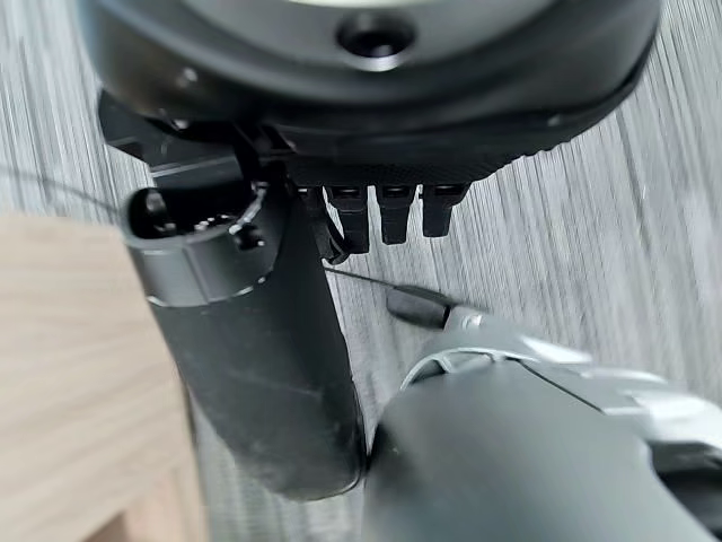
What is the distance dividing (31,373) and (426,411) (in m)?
0.391

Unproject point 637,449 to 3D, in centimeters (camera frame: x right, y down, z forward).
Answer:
(6.4, 3.9, 7.9)

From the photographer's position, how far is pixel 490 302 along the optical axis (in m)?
0.542

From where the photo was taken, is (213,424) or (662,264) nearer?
(213,424)

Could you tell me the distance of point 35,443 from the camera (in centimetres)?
30.6

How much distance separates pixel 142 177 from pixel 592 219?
26.98 inches

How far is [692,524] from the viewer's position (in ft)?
0.203

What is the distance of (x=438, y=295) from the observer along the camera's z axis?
0.557 m

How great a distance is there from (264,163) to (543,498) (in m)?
0.088

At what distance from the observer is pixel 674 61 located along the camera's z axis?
490mm

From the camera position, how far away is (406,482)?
0.368 feet

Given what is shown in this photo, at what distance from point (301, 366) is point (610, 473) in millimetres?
71

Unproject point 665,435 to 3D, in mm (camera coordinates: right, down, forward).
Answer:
(78, 39, 86)

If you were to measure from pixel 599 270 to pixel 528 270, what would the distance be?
0.100 metres

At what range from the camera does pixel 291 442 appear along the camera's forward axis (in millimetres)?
94

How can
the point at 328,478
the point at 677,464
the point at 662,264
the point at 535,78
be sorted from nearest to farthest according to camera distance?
the point at 535,78 → the point at 677,464 → the point at 328,478 → the point at 662,264

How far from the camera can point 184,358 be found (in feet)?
0.236

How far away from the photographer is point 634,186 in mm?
501

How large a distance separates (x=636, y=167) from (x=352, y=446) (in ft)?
1.996

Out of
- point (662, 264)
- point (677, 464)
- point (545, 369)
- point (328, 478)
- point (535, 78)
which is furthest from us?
point (662, 264)

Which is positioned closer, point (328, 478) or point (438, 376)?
point (328, 478)

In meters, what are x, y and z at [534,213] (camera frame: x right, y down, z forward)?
(0.267, -0.105, 0.525)
